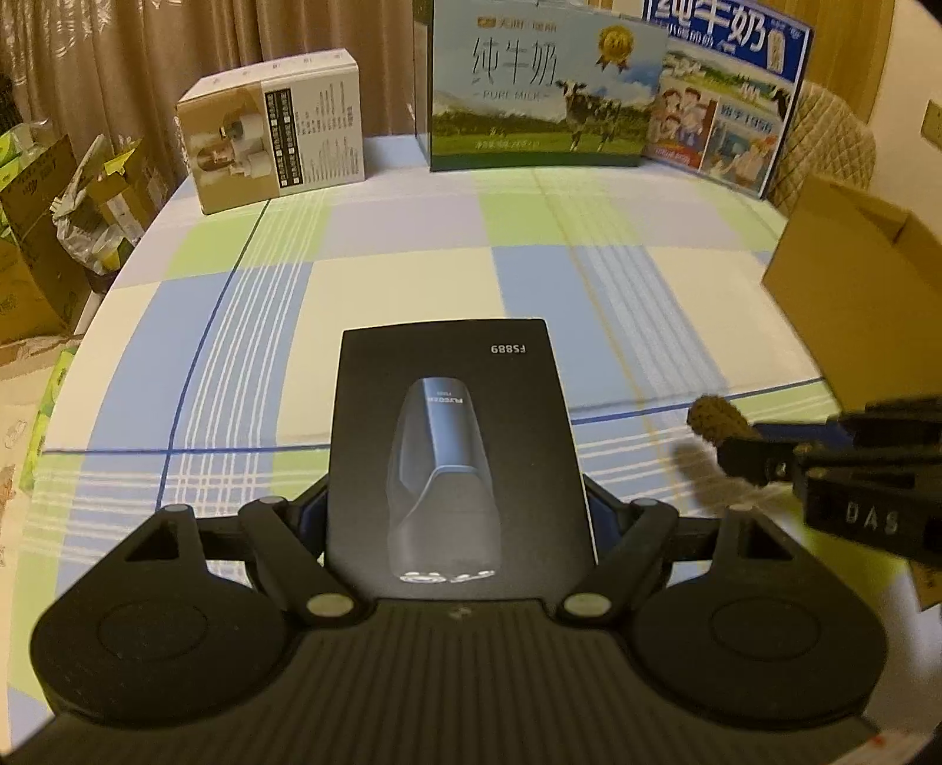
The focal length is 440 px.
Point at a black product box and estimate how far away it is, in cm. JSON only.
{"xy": [459, 495], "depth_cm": 12.2}
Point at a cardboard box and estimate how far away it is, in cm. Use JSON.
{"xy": [269, 128], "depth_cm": 34.6}
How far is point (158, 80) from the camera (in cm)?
88.6
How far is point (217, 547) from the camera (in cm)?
8.3
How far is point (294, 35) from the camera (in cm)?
92.9
